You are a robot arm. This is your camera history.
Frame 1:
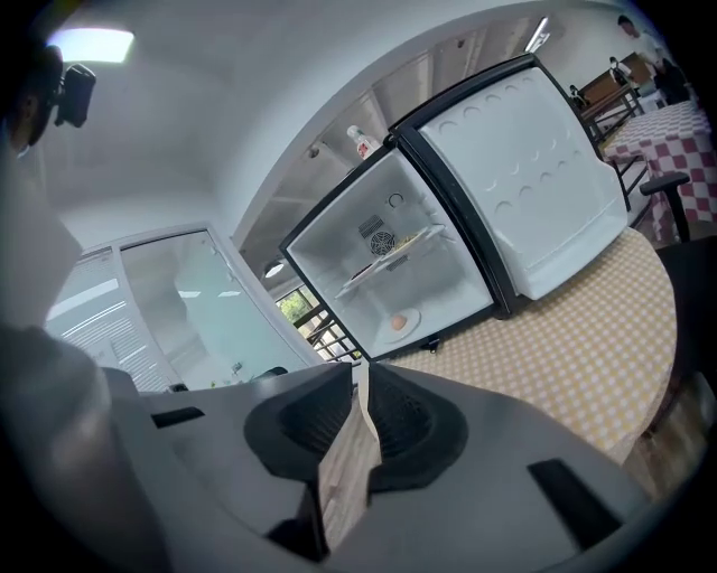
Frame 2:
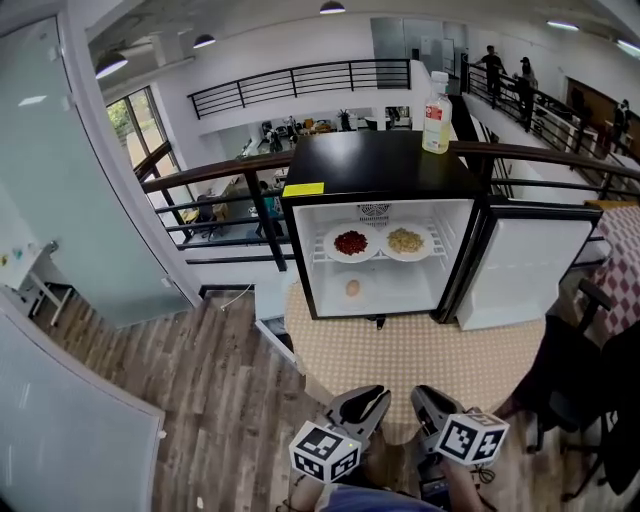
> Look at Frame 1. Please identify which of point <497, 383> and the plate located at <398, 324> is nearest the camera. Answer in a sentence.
Of point <497, 383> and the plate located at <398, 324>, the camera is closer to point <497, 383>.
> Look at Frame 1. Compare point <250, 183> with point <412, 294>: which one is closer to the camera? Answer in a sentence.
From the camera's viewpoint, the closer of point <250, 183> and point <412, 294> is point <412, 294>.
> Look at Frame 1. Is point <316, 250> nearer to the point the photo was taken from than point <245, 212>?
Yes
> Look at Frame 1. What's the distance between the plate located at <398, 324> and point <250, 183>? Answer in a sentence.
In the real scene, the plate located at <398, 324> and point <250, 183> are separated by 179.3 centimetres, point to point.
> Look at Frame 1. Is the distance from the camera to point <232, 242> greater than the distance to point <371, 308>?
Yes
